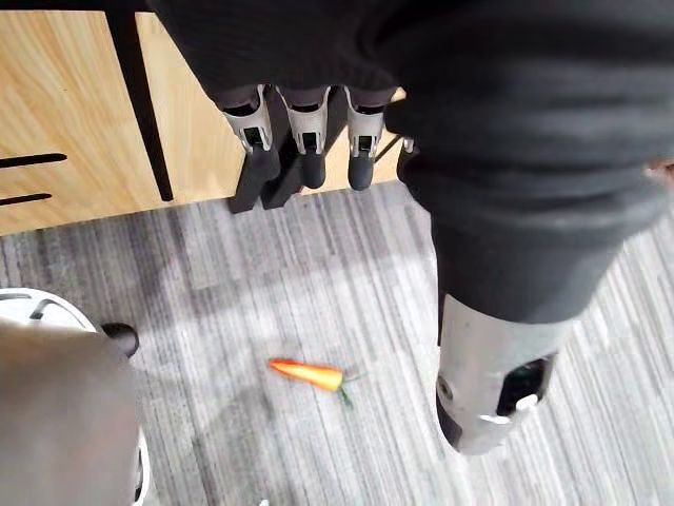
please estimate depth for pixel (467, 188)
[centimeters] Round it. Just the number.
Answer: 6
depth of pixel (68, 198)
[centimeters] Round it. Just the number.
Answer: 40
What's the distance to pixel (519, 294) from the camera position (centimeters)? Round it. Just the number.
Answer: 7
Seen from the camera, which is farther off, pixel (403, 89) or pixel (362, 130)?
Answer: pixel (362, 130)
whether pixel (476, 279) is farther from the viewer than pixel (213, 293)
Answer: Nope
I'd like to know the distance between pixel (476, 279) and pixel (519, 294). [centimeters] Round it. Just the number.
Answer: 1
